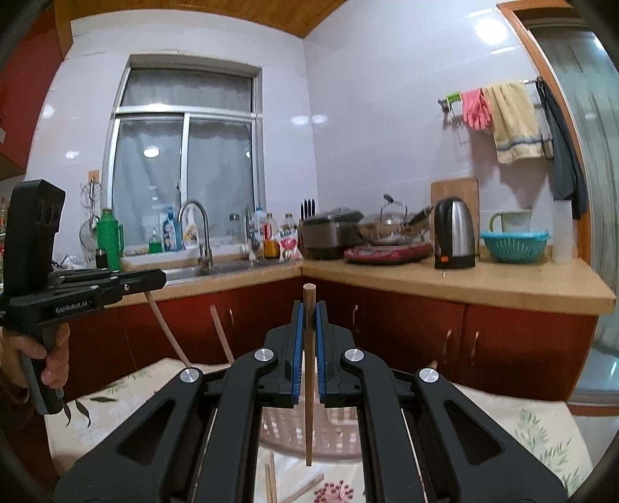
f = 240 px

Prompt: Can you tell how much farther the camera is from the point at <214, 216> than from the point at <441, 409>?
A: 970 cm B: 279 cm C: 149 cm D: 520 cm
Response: C: 149 cm

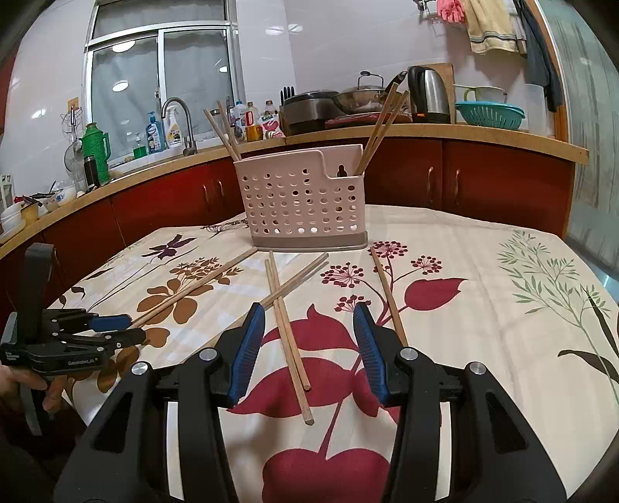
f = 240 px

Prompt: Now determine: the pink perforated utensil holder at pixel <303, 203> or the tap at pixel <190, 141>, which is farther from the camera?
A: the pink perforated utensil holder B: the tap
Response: B: the tap

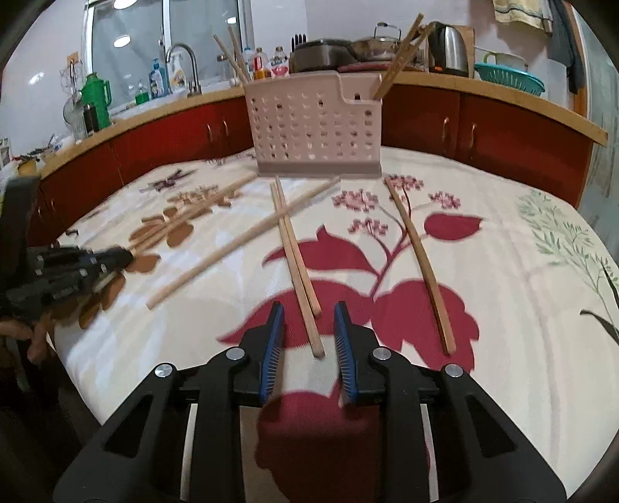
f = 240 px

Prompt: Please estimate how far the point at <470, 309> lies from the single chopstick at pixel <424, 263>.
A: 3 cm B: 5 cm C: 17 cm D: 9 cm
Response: B: 5 cm

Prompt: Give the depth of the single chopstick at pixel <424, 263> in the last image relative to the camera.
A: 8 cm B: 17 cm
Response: B: 17 cm

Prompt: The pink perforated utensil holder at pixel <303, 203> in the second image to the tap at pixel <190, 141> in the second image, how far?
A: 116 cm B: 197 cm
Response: A: 116 cm

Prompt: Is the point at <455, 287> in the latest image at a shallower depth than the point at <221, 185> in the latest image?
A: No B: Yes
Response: B: Yes

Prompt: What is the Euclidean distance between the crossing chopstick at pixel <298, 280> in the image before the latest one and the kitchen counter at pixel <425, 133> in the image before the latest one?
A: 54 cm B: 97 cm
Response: A: 54 cm

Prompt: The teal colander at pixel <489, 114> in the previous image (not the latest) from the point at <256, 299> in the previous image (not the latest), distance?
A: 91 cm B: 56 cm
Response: A: 91 cm

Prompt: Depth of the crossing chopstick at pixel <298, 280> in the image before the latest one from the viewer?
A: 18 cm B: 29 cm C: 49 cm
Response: B: 29 cm

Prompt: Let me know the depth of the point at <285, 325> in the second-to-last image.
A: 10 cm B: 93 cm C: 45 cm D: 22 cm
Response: D: 22 cm

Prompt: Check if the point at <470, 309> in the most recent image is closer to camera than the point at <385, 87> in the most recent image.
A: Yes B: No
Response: A: Yes

